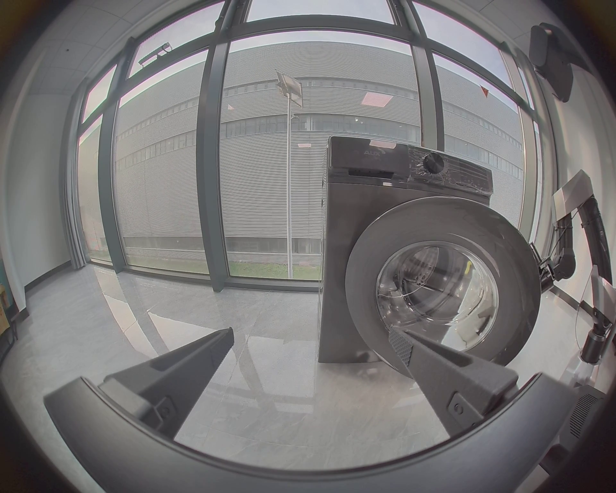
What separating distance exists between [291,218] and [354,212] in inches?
28.34

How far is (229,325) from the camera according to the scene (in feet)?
2.711

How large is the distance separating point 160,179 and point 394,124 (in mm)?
1784

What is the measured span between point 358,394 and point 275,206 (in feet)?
3.591

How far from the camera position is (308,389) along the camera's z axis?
51.4cm

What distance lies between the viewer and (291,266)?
1.204 metres

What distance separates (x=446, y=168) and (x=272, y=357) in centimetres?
94.9

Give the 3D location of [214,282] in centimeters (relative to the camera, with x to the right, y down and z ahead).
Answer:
(-68.1, 26.7, 110.8)

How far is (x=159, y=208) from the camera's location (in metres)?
1.093

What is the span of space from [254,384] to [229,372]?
0.403 ft

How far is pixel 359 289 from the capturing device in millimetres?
453

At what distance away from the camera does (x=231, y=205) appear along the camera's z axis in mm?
1087

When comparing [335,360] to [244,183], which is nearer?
[335,360]

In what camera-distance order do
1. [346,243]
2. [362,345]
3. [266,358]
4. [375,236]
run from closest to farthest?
[375,236]
[346,243]
[362,345]
[266,358]

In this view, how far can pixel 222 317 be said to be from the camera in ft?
2.897

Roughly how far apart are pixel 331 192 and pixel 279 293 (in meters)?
0.927

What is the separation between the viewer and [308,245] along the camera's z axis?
1149 millimetres

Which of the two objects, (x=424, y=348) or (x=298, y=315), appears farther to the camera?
(x=298, y=315)

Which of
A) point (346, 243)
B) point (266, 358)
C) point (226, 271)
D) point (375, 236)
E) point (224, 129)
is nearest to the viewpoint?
point (375, 236)

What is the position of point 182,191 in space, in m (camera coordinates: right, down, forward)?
(-0.951, -0.416, 1.048)

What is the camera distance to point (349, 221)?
0.429 meters

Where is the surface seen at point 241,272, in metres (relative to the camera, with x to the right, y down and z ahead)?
(-0.513, 0.201, 1.243)

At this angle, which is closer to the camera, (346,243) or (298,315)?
(346,243)
